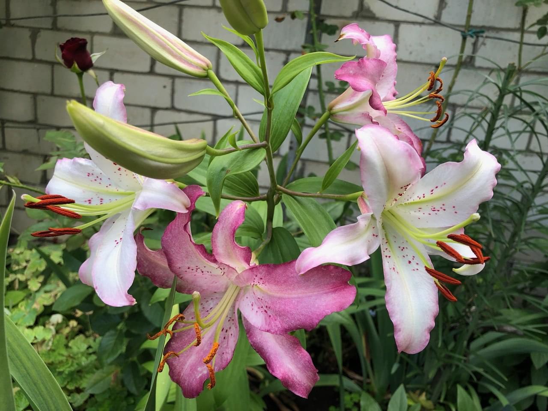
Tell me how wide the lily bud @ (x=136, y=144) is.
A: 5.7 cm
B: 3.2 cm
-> B
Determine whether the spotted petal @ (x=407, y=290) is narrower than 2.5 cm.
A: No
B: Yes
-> A
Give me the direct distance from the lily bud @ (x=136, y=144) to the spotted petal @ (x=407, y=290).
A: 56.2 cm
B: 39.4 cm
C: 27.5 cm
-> C
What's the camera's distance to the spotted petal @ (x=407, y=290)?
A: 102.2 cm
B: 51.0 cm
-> B
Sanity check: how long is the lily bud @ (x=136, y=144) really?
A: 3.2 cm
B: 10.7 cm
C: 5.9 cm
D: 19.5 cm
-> B
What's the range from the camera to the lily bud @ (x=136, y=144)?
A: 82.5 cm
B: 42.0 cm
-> B
